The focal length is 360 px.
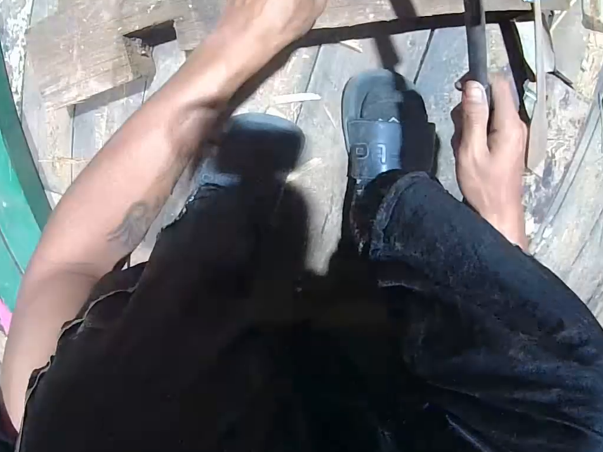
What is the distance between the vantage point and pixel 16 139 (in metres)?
0.422

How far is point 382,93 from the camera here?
16.93 inches

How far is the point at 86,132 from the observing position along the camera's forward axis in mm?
440

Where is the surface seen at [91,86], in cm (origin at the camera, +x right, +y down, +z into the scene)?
(-23.8, -15.1, 33.7)

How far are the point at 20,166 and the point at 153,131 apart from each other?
392mm

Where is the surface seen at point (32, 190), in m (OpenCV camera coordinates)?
(-0.432, -0.045, 0.464)

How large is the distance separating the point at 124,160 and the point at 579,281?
962mm

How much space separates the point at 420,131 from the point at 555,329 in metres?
0.355

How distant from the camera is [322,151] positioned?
1.621ft

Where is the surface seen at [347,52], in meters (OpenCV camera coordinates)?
(0.059, -0.222, 0.429)

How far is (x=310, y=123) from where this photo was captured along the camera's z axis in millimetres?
472

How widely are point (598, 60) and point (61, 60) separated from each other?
33.11 inches

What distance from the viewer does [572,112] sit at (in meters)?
0.489

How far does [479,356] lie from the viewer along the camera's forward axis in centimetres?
20.3

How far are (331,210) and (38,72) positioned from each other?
450 millimetres

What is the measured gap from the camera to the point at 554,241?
62.1 centimetres

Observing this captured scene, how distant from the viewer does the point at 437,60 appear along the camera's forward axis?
1.432 feet

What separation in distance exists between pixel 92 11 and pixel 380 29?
0.354m
